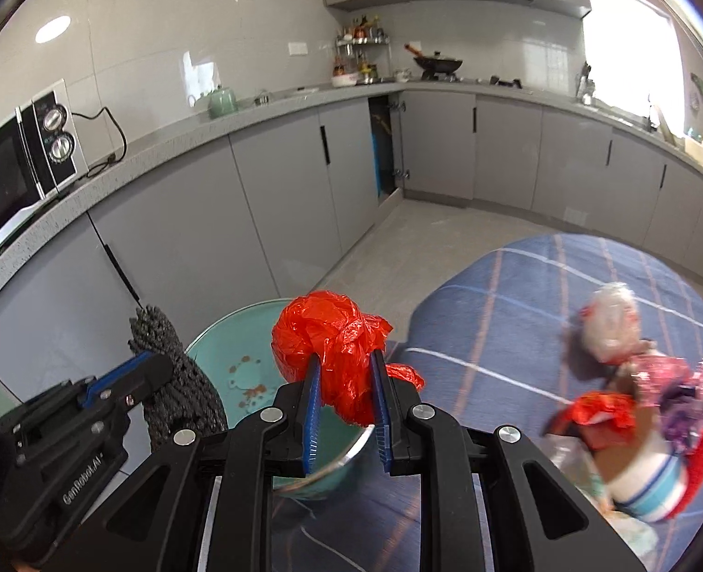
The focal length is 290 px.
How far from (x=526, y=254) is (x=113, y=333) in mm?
771

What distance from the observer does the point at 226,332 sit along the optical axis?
32.2 cm

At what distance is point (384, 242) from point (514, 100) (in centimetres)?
109.0

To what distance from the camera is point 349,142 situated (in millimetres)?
1086

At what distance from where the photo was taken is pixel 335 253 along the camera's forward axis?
122.9 centimetres

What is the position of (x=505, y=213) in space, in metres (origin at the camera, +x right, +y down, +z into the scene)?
(0.959, -0.451, 1.562)

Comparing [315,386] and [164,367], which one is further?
[164,367]

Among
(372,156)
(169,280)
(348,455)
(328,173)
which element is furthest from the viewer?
(372,156)

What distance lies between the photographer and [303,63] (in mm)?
1371

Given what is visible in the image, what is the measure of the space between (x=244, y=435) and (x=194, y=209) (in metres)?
0.66

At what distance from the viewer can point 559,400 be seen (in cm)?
17.7

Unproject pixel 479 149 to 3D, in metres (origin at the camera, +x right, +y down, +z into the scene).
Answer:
(0.735, -0.776, 1.384)

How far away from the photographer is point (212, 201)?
0.63 meters

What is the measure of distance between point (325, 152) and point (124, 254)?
0.76m

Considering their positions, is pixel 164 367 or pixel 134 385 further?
pixel 164 367

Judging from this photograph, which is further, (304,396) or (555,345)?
(555,345)

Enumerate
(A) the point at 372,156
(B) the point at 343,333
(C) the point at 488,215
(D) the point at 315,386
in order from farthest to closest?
(C) the point at 488,215
(A) the point at 372,156
(B) the point at 343,333
(D) the point at 315,386

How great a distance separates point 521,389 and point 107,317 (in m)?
0.70

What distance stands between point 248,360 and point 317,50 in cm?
198.1

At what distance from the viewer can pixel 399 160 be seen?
168.1 centimetres

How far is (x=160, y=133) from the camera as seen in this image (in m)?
0.86

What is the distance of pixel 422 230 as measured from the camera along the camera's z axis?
1.53 metres

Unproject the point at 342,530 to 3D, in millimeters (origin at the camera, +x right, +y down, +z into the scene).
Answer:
(-4, 164, 141)
